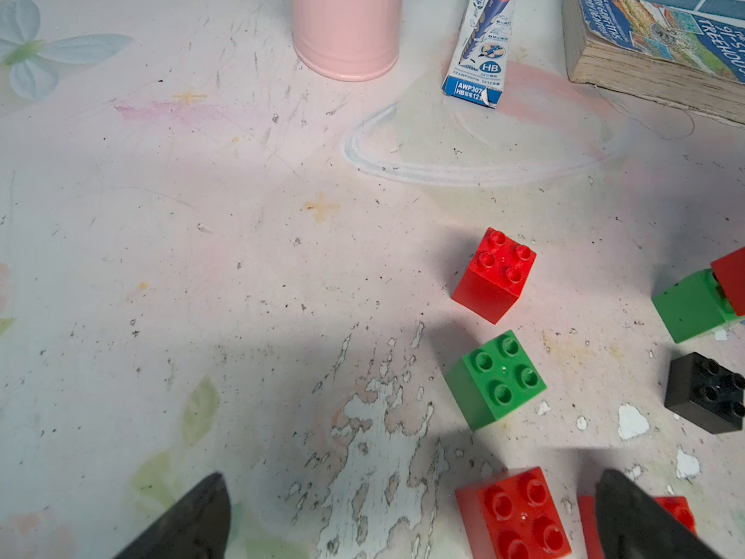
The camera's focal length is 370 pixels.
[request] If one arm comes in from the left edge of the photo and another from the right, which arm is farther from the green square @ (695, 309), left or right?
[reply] left
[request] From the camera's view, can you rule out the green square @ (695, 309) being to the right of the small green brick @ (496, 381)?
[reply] no
